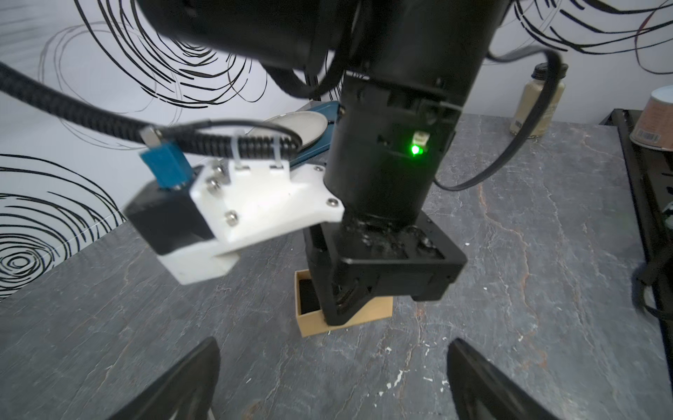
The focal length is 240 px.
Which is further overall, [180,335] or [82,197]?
[82,197]

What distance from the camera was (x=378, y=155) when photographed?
10.3 cm

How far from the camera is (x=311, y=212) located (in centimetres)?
10.9

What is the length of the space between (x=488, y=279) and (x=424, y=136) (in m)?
0.231

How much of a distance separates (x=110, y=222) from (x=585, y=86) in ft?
3.150

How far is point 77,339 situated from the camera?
0.286m

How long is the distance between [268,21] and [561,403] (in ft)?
0.977

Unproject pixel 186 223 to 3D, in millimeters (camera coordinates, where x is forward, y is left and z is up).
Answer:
(105, 66, -5)

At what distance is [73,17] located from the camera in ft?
1.203

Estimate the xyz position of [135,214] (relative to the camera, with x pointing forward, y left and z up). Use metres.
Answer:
(0.099, 0.084, -0.001)

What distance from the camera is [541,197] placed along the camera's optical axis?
12.98 inches

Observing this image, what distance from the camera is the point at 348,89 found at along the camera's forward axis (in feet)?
0.351

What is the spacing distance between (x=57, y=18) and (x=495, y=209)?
698 mm

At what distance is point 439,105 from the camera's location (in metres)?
0.093

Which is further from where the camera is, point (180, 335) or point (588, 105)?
point (588, 105)

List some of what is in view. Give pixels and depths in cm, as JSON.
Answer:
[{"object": "box", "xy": [379, 308], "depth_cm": 22.8}]

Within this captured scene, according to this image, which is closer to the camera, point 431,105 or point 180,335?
point 431,105

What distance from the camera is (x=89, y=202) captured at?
439 mm
